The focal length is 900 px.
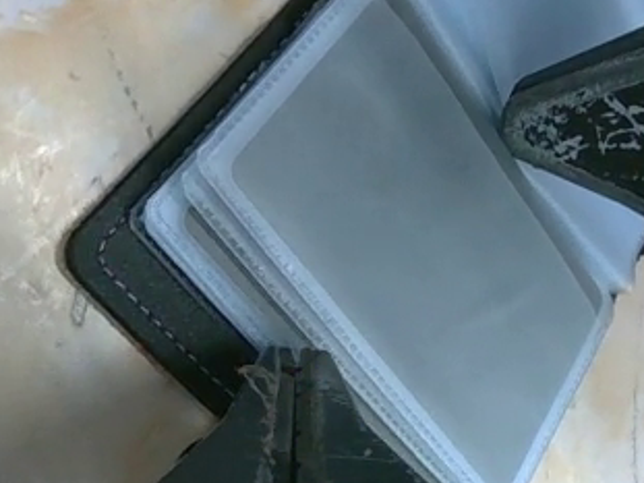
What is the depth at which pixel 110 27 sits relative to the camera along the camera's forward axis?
14.2 cm

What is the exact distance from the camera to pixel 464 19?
0.609 feet

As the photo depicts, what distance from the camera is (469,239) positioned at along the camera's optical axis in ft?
0.601

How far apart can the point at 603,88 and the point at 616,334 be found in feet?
0.255

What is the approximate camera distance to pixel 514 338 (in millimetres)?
190

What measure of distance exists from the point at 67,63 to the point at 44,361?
0.150ft

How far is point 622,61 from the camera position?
0.161 m

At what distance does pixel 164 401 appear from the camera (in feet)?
0.477

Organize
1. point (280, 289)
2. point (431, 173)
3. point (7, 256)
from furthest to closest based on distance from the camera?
point (431, 173)
point (280, 289)
point (7, 256)

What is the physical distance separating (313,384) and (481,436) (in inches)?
2.56

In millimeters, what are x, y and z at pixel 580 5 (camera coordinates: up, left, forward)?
(54, -59, 208)

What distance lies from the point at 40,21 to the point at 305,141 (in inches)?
1.95

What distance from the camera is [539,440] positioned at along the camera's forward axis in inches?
7.61

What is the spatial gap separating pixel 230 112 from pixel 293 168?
15 mm

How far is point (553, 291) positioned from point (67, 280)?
11.0 centimetres

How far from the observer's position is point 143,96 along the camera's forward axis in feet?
0.476

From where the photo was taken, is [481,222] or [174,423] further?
[481,222]

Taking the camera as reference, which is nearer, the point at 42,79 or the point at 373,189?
the point at 42,79

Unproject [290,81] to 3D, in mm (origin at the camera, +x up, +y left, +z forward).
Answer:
(28, 6, 159)

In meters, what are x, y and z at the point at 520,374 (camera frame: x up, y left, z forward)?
(-0.028, -0.042, 0.190)

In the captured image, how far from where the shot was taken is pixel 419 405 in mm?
172

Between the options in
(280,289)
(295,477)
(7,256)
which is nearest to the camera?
(295,477)

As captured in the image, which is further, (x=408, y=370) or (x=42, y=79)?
(x=408, y=370)
